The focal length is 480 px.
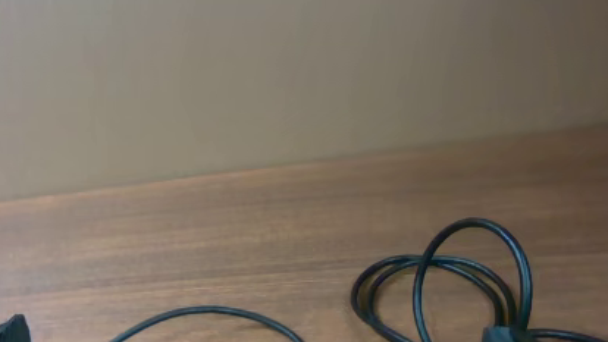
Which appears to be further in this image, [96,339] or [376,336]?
[96,339]

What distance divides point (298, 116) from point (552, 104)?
309mm

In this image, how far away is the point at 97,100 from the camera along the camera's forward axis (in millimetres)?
599

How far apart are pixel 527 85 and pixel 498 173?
0.448 ft

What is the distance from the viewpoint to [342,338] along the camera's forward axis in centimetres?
34.8

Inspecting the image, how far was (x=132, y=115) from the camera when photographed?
0.609m

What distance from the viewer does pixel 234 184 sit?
59.9 cm

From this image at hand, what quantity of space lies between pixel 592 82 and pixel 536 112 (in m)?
0.067

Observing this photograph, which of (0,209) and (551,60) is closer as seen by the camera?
(551,60)

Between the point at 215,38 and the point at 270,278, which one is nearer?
the point at 270,278

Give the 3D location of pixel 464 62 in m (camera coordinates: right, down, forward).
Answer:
(0.189, -0.129, 0.584)

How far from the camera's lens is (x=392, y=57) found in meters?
0.581

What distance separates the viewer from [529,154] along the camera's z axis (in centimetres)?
56.6

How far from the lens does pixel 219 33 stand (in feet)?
1.857

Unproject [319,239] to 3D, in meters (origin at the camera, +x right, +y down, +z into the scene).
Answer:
(0.014, 0.067, 0.465)

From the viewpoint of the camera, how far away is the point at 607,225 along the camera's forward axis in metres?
0.429

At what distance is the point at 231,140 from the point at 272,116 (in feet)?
0.210
